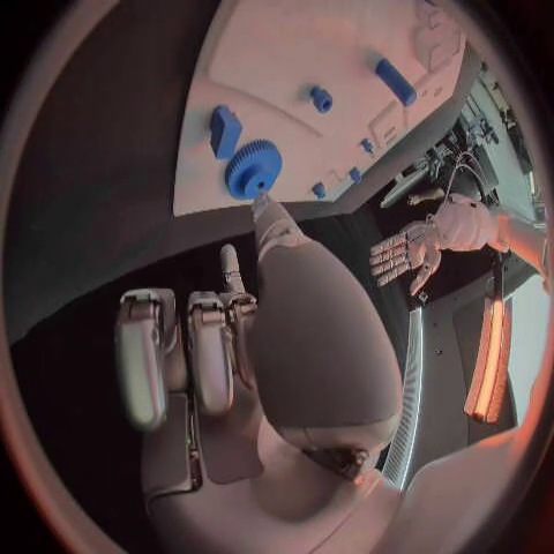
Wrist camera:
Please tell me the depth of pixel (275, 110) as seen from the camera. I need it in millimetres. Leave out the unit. 91
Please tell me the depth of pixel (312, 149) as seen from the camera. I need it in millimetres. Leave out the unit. 160
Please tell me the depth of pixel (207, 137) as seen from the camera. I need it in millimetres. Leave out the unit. 93
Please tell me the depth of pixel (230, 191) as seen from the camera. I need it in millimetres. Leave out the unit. 141
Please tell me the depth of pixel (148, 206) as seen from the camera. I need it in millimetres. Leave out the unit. 113
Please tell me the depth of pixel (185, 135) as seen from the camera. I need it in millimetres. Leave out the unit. 82
